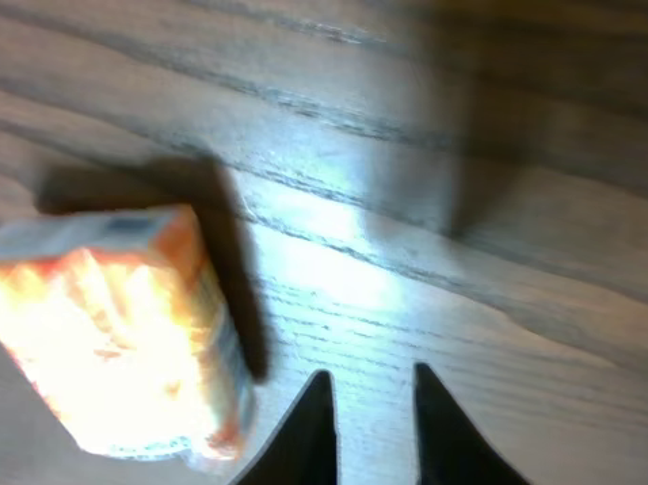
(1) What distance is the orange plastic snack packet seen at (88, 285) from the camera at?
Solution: I'd estimate 9.5 centimetres.
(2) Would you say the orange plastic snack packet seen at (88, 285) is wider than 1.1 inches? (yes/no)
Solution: Yes.
